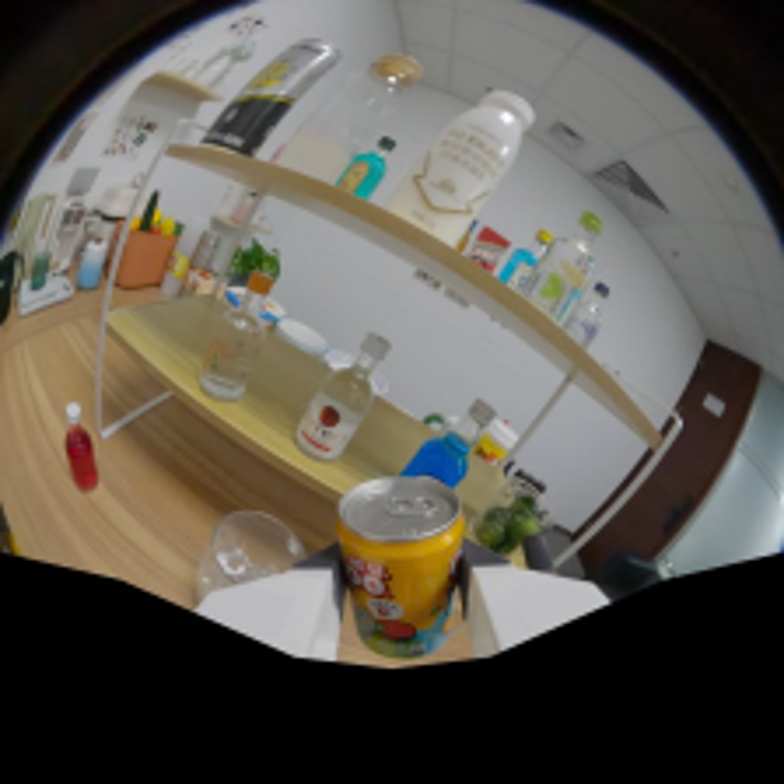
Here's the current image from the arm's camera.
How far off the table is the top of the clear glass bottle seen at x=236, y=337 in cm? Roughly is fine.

Approx. 25 cm.

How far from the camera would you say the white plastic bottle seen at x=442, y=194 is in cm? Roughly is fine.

Approx. 15 cm.

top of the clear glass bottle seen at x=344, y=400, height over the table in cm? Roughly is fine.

Approx. 25 cm.

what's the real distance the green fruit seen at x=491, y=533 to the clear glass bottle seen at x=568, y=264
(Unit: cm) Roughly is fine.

Approx. 21 cm.

